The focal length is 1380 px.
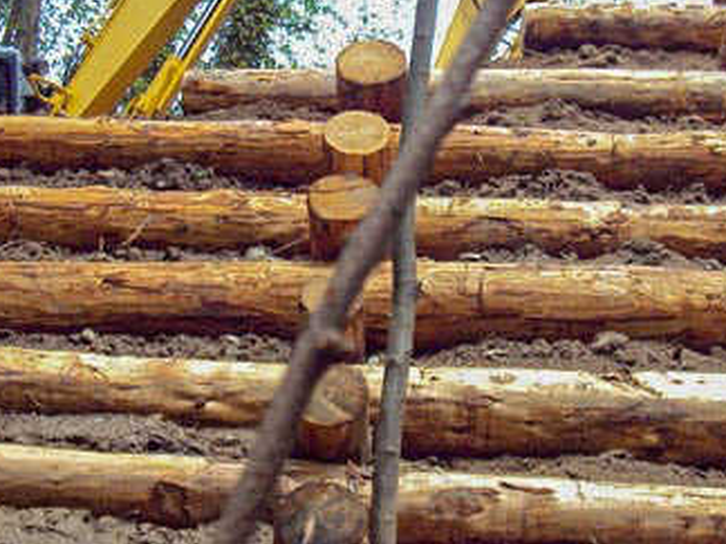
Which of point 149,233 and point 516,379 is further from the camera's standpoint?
point 149,233

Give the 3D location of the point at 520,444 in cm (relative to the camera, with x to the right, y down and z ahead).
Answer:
(53, 58, 460)

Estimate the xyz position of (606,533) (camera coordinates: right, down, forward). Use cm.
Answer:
(74, 80, 419)

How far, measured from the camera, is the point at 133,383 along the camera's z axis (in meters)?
4.86

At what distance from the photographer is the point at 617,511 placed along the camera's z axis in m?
4.20

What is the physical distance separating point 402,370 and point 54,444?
7.17 ft

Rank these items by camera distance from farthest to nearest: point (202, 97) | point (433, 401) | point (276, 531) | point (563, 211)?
point (202, 97) > point (563, 211) > point (433, 401) > point (276, 531)

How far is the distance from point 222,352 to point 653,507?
1.74 meters

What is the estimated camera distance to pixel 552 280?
16.7 ft

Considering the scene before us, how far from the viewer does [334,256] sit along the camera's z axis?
17.3ft

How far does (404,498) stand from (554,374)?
749 millimetres

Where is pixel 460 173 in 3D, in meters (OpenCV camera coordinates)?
(0.44, -0.44, 6.14)

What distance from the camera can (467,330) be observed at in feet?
16.7

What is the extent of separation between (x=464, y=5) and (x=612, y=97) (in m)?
1.34

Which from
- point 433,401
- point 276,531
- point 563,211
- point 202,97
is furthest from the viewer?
point 202,97

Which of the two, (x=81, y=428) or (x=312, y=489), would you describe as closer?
(x=312, y=489)

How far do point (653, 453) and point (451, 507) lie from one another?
758mm

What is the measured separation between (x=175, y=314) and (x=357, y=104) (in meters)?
1.66

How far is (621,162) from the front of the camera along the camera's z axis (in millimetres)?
6058

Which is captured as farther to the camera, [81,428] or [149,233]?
[149,233]

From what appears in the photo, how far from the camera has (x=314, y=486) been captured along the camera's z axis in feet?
13.3

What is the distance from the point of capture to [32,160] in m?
6.38

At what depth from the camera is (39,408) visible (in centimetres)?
492
